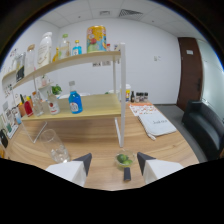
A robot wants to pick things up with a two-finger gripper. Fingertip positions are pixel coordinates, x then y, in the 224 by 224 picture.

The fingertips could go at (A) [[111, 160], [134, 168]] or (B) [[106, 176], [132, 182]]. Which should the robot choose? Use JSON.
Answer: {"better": "A", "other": "off_balance"}

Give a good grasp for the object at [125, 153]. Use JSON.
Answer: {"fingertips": [[110, 163], [136, 167]]}

